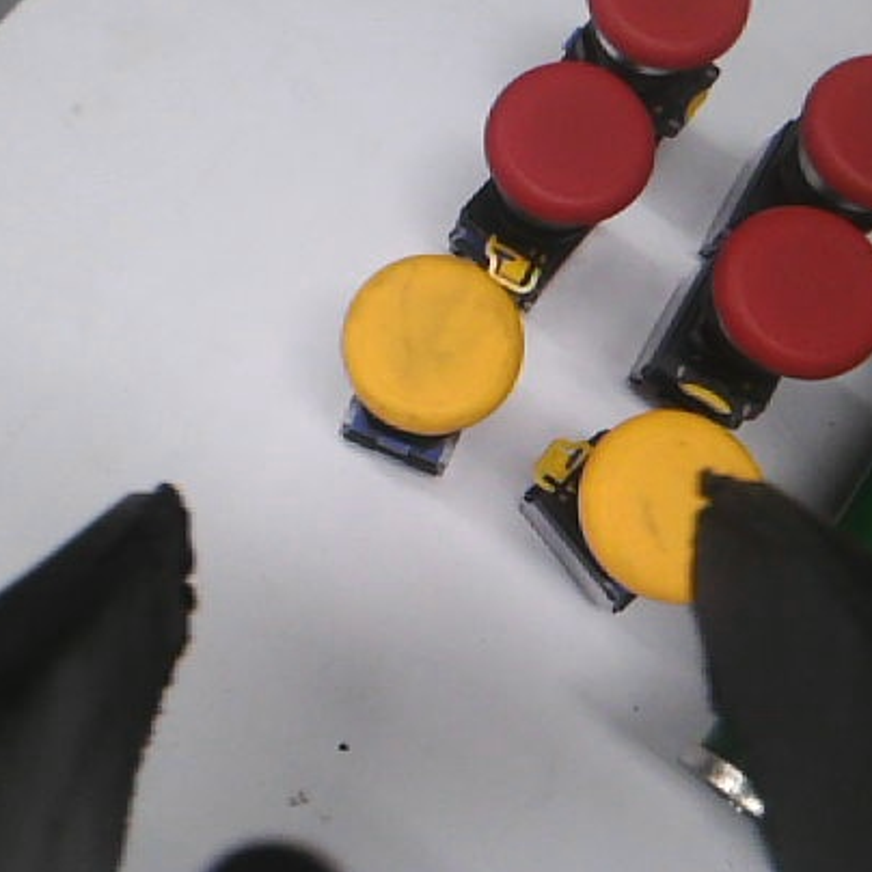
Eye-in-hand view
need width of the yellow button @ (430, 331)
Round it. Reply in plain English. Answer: Width-wise, the yellow button @ (430, 331) comes in at 0.04 m.
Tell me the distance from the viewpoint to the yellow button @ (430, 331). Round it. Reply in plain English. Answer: The distance from the camera to the yellow button @ (430, 331) is 0.22 m.
